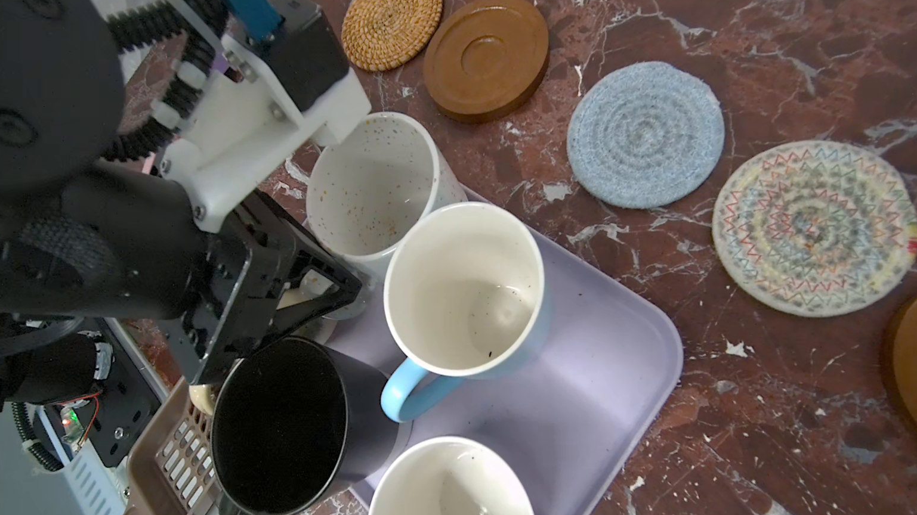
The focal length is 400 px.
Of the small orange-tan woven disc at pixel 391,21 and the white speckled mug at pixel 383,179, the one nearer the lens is the white speckled mug.
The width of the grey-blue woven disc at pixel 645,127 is 10.7 centimetres.
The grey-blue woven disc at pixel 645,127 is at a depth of 29.2 centimetres.
